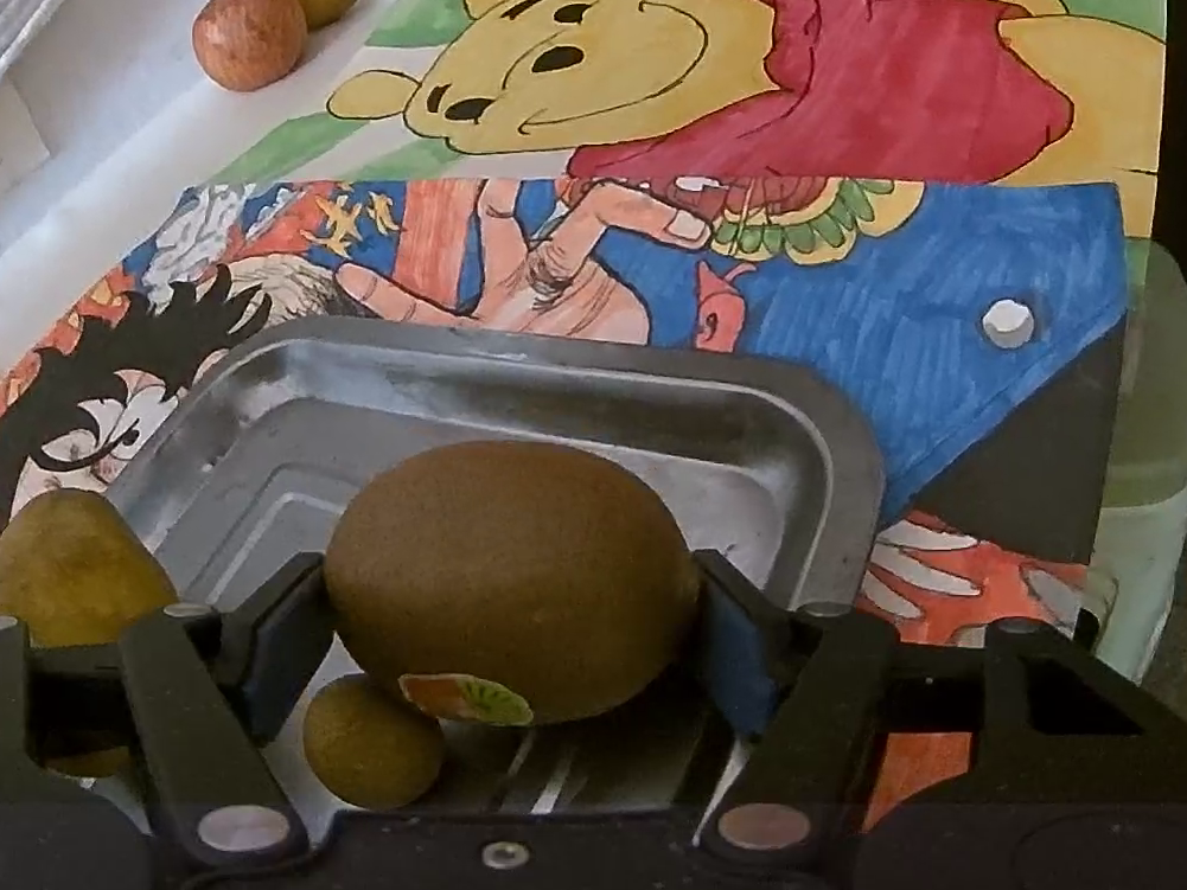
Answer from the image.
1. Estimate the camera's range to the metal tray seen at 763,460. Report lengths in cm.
17.7
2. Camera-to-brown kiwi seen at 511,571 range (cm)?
11.2
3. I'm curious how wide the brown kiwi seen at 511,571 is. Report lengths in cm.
5.2
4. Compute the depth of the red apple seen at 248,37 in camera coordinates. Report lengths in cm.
44.5
